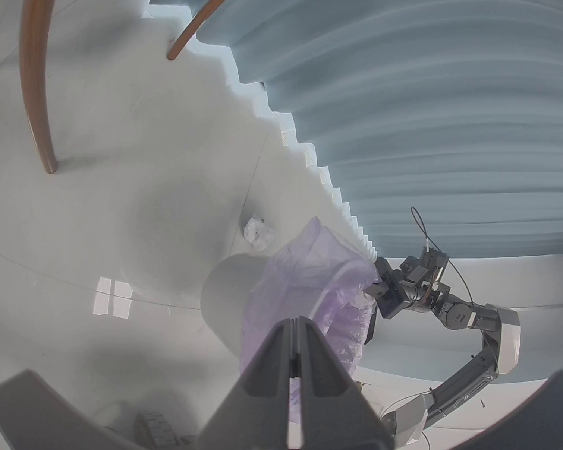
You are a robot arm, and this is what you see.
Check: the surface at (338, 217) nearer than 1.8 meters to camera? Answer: yes
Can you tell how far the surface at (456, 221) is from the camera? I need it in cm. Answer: Maybe 105.9 centimeters.
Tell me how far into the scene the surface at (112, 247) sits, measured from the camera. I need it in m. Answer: Somewhere near 0.335 meters.
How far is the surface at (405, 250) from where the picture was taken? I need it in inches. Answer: It's roughly 72.5 inches from the lens.
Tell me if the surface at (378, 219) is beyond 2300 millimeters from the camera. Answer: no
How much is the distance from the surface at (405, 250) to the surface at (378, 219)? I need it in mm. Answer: About 820 millimeters.
